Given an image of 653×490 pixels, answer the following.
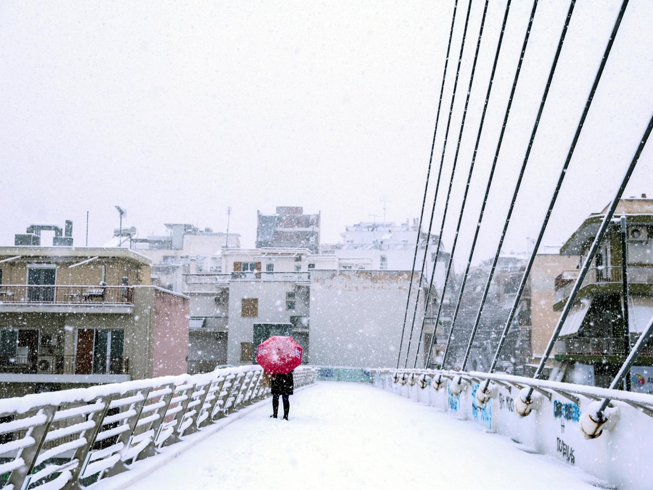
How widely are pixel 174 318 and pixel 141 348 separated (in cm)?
446

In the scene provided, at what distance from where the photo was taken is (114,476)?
20.9 feet

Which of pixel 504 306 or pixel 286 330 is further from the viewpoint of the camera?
pixel 504 306

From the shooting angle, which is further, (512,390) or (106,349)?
(106,349)

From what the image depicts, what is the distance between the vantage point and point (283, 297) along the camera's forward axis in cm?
5721

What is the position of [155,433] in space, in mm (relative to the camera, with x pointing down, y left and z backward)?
(2166, 1965, -7834)

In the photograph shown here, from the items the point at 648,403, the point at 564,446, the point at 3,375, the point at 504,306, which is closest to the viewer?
the point at 648,403

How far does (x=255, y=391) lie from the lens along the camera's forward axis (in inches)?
705

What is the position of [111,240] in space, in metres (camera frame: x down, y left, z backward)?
(-0.39, 17.65, -55.98)

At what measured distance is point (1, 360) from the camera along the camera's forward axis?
33.1 m

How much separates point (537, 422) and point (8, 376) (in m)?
29.0

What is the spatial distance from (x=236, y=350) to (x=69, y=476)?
167 ft

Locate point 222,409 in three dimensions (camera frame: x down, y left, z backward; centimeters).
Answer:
(314, 199, -1303)

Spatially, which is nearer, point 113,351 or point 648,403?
point 648,403

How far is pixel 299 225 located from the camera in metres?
77.1

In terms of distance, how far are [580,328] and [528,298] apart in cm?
2260

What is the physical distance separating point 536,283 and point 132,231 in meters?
32.6

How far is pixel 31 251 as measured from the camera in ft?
120

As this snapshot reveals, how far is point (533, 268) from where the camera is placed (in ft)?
188

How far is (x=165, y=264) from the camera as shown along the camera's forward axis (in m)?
74.2

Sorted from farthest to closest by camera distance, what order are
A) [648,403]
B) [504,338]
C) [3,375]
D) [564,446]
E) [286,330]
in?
[286,330], [3,375], [504,338], [564,446], [648,403]

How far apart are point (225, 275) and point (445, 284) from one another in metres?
43.3

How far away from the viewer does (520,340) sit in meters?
59.0
